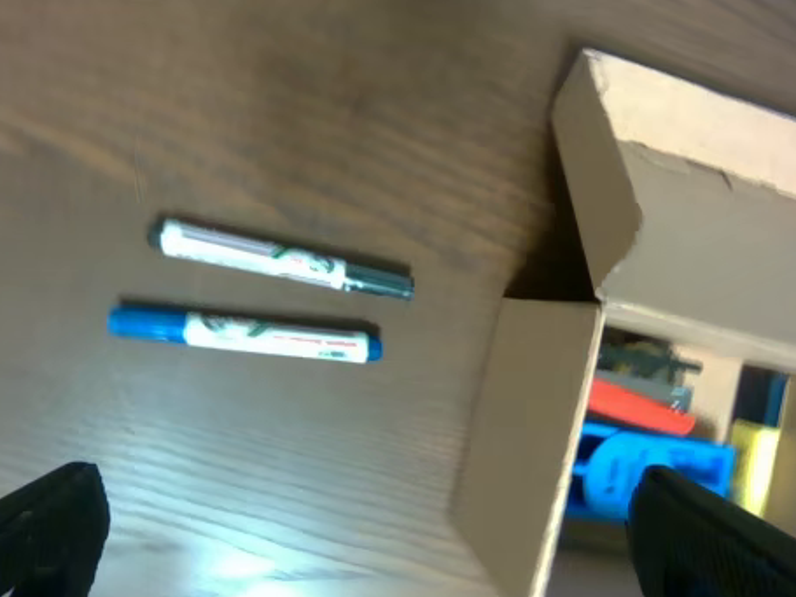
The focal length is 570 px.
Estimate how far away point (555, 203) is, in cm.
33.0
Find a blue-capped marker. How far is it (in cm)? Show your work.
Pixel: (146, 323)
Opposite edges: (109, 318), (380, 351)
Apparent size = √((380 − 109)² + (351 − 318)²) = 273 px
Real size ≈ 13.8 cm
Distance = focal length × real size / apparent size = 570 × 13.8 / 273 = 28.8 cm
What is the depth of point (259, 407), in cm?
30.7
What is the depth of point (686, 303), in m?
0.245
